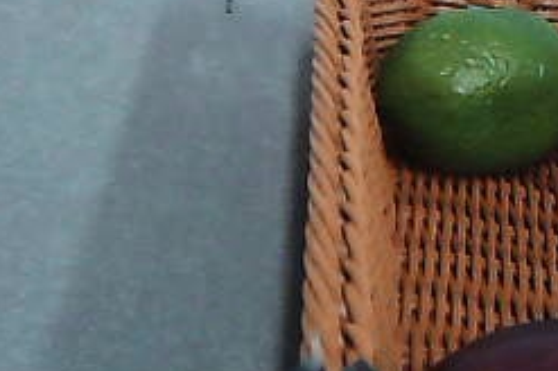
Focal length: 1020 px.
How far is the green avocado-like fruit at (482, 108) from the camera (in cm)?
34.6
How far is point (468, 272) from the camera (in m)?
0.327
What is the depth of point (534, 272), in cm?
33.2
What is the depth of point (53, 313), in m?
0.286
